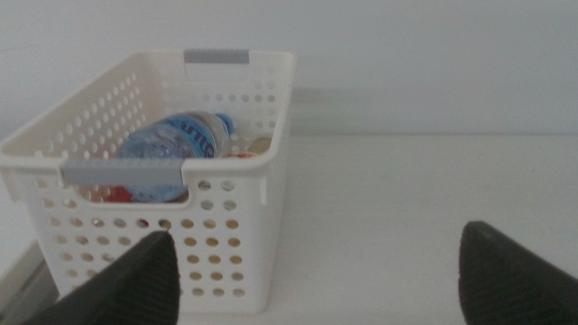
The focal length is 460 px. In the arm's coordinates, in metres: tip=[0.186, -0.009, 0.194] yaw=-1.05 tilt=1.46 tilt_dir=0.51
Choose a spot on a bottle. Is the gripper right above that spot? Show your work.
Bottle: pixel (176, 146)
Going straight down, the gripper lands: below the image
Offset right in the image ≈ -0.107 m
Offset up in the image ≈ 0.260 m
Image right, in the arm's axes = (cos(yaw), sin(yaw)) = (cos(-1.05), sin(-1.05)) = (0.498, -0.867)
Image up, in the arm's axes = (-sin(yaw), cos(yaw)) = (0.867, 0.498)
Move = offset right * image right + offset up * image up = -0.107 * (0.498, -0.867) + 0.260 * (0.867, 0.498) = (0.172, 0.222) m
Target = tip + move = (0.186, -0.009) + (0.172, 0.222) = (0.358, 0.213) m
Distance to move = sqrt(0.172^2 + 0.222^2) = 0.281 m
Lined up (within 0.02 m)? 0.281 >= 0.02, so no
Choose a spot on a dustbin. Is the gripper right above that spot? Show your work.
Dustbin: pixel (233, 233)
Going straight down, the gripper lands: below the image
Offset right in the image ≈ -0.045 m
Offset up in the image ≈ 0.153 m
Image right, in the arm's axes = (cos(yaw), sin(yaw)) = (cos(-1.05), sin(-1.05)) = (0.498, -0.867)
Image up, in the arm's axes = (-sin(yaw), cos(yaw)) = (0.867, 0.498)
Move = offset right * image right + offset up * image up = -0.045 * (0.498, -0.867) + 0.153 * (0.867, 0.498) = (0.110, 0.115) m
Target = tip + move = (0.186, -0.009) + (0.110, 0.115) = (0.296, 0.106) m
Distance to move = sqrt(0.110^2 + 0.115^2) = 0.159 m
Lined up (within 0.02 m)? 0.159 >= 0.02, so no
